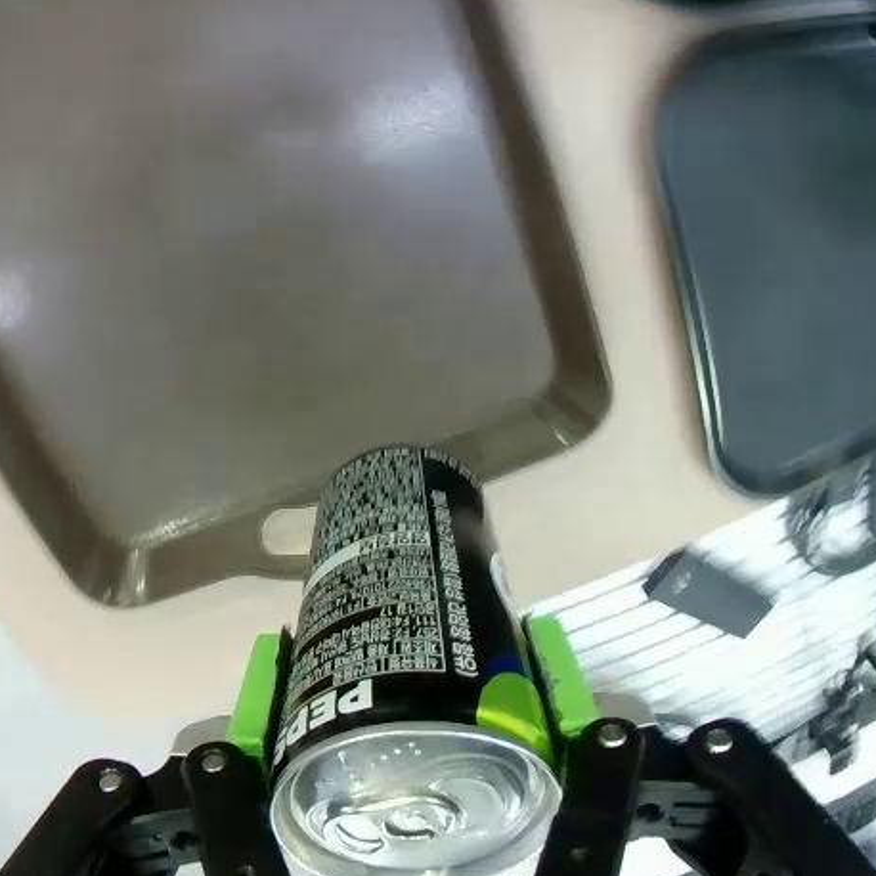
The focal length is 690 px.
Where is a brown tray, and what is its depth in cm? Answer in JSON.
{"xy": [222, 236], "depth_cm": 28.0}
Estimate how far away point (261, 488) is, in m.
0.345
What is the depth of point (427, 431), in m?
0.337
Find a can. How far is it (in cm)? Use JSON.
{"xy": [414, 781], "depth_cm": 10.1}
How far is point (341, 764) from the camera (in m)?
0.100
